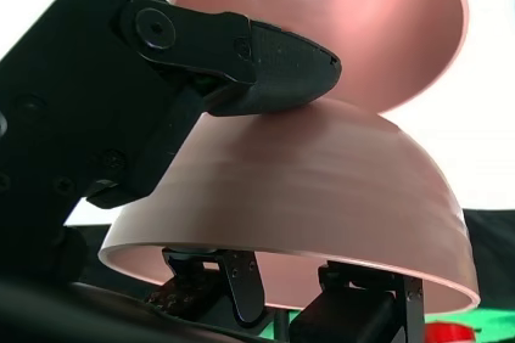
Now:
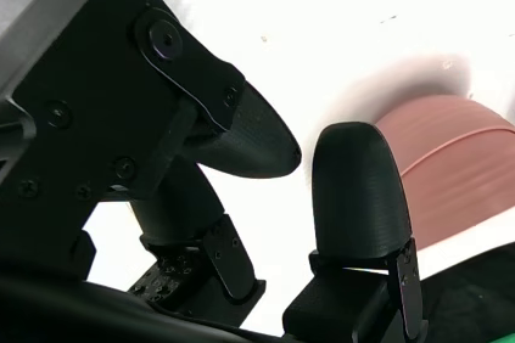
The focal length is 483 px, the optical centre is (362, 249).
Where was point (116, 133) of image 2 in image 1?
on the gripper
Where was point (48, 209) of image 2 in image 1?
on the gripper
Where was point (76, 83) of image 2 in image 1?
on the gripper
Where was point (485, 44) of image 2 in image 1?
out of view
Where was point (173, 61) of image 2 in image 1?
on the gripper
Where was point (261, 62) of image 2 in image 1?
out of view
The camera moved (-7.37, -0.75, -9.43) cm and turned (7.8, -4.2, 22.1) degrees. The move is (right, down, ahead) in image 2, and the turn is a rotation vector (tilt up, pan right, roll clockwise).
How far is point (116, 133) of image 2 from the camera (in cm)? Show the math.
Same point in image 1: it moves with the camera, so can't triangulate
Estimated depth ≈ 7.1 cm
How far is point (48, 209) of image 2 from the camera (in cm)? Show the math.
Same point in image 1: it moves with the camera, so can't triangulate
Estimated depth ≈ 6.3 cm
